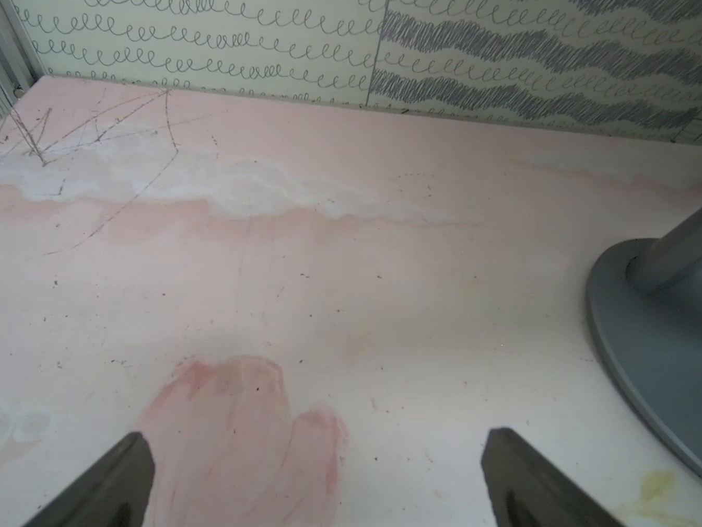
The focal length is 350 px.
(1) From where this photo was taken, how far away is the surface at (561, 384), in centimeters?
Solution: It's about 23.8 cm away.
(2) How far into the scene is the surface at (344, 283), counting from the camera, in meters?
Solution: 0.255 m, roughly.
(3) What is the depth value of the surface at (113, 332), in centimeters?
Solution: Close to 20.5 cm.
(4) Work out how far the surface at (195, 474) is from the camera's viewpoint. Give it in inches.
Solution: 6.8 in or so.
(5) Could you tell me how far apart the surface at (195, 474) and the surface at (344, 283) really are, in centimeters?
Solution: Around 14.0 cm, point to point.
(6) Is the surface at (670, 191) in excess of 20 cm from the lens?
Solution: yes
